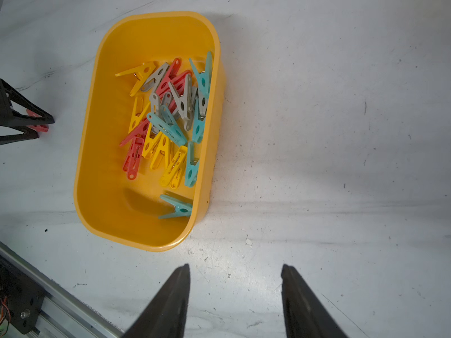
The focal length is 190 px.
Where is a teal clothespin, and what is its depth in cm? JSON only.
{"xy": [192, 168], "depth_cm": 25.0}
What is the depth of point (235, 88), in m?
0.259
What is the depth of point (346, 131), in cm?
22.0
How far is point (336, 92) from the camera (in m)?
0.226
